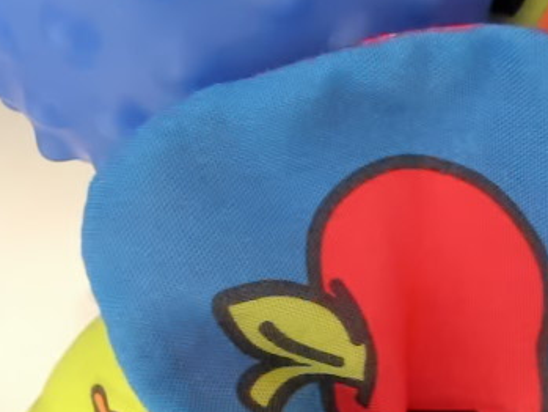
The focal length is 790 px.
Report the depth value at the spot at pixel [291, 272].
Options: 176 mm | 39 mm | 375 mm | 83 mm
83 mm

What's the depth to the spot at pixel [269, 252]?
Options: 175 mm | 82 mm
82 mm

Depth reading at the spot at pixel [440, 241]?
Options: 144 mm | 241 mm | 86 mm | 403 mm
86 mm

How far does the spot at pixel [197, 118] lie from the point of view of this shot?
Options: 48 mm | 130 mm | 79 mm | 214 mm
79 mm

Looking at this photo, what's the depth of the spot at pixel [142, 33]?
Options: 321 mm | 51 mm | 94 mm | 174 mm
94 mm

